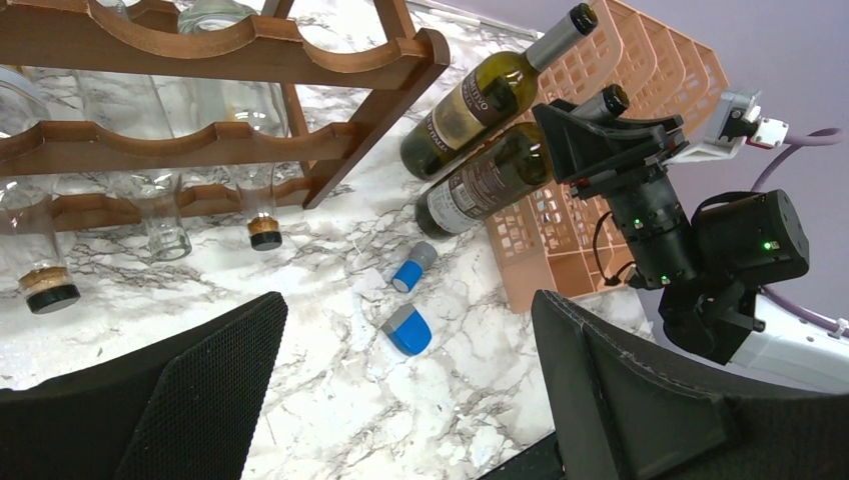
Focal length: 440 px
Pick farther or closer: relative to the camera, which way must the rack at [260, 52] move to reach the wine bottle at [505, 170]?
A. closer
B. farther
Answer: B. farther
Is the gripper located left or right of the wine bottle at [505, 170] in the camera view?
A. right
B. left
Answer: B. left
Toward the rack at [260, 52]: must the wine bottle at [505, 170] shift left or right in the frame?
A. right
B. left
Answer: B. left
